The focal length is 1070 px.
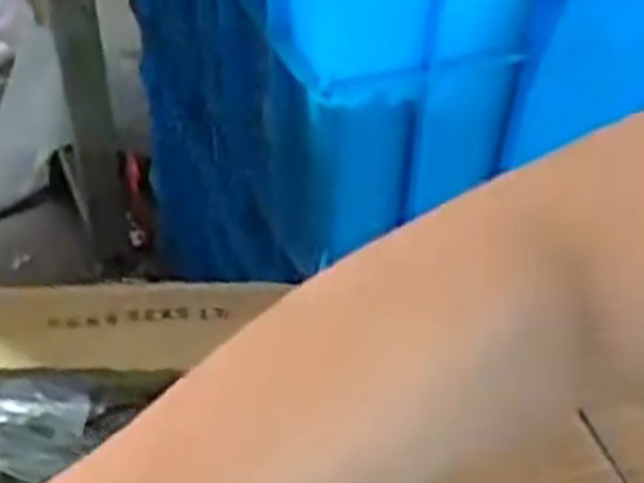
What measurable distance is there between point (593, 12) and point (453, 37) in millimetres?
76

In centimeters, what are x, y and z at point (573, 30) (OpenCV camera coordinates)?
(13.4, -11.2, 58.2)

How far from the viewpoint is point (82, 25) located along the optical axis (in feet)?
3.37

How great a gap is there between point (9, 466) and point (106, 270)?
2.342ft

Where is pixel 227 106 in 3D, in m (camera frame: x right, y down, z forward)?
(-0.064, -0.090, 0.730)

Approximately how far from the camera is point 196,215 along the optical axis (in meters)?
0.91

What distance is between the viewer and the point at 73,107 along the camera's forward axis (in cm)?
113.0

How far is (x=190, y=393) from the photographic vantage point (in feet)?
1.06

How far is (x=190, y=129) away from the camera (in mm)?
884

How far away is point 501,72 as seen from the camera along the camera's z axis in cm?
59.8

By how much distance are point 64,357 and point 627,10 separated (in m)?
0.35

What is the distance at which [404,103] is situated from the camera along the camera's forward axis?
0.59 m

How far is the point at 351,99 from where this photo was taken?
587 mm

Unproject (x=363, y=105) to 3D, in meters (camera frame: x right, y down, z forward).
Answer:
(0.022, -0.074, 0.590)

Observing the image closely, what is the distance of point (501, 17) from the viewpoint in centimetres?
56.5
